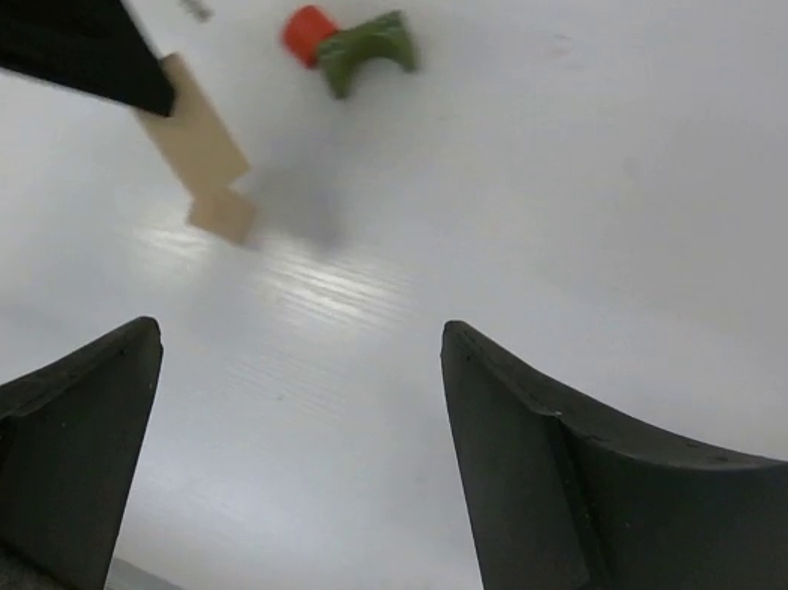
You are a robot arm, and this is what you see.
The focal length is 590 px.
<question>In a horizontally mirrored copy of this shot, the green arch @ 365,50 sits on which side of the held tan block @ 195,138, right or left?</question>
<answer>left</answer>
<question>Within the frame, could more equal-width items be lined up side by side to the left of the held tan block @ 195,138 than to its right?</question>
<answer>no</answer>
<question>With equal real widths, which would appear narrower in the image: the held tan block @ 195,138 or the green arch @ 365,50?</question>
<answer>the green arch</answer>
